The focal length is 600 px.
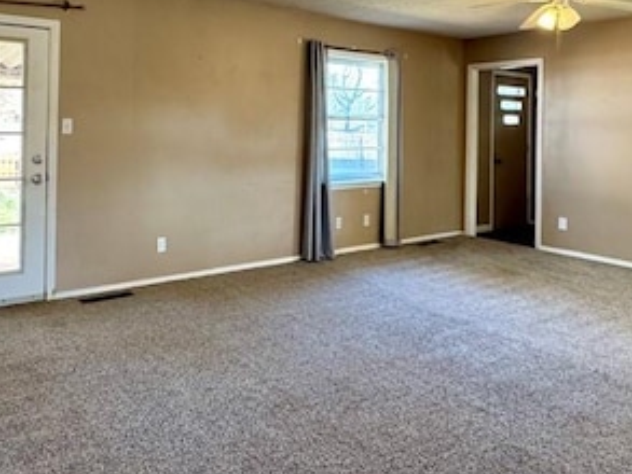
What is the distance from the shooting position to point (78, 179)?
14.6 feet

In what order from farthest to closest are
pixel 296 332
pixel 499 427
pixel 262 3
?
1. pixel 262 3
2. pixel 296 332
3. pixel 499 427

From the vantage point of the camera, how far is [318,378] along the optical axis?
11.0ft

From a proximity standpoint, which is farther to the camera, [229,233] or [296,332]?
[229,233]

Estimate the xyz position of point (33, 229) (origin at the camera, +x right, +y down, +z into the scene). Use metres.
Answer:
(-2.06, -0.07, 4.30)

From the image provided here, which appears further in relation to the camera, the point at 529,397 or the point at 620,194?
the point at 620,194

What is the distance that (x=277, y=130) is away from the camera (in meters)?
5.63

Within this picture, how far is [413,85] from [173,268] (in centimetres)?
349

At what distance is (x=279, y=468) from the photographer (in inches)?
99.6

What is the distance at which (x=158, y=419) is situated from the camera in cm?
284

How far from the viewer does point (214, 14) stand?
4961 millimetres

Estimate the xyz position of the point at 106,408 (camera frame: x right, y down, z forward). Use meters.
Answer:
(-0.98, 0.77, 2.91)

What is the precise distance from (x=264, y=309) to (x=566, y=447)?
7.28 feet

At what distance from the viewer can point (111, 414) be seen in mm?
2858

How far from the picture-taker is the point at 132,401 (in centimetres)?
298

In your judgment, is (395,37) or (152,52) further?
(395,37)

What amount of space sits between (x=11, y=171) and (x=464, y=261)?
418 centimetres

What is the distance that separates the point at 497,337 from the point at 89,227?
3008mm

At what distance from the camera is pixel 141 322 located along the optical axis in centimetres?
408

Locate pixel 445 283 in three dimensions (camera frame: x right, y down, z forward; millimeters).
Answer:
(1076, 344, 5332)

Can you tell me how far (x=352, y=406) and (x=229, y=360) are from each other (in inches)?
31.8

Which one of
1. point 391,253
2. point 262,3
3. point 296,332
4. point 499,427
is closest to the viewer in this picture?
point 499,427

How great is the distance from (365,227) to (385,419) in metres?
3.83
